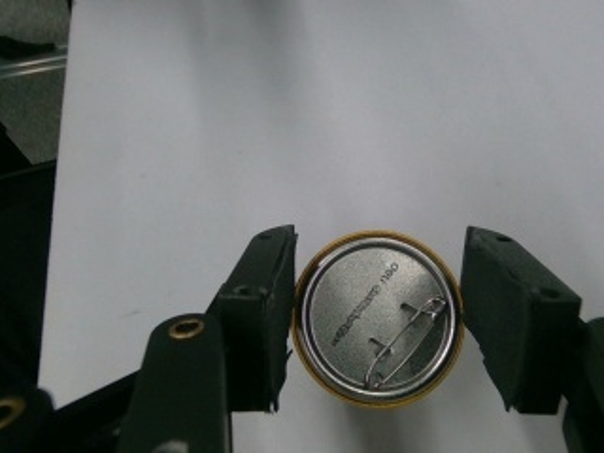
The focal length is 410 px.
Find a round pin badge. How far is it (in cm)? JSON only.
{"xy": [376, 318], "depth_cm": 8.6}
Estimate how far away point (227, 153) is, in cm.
17.2
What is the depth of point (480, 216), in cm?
15.4
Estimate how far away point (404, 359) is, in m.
0.08
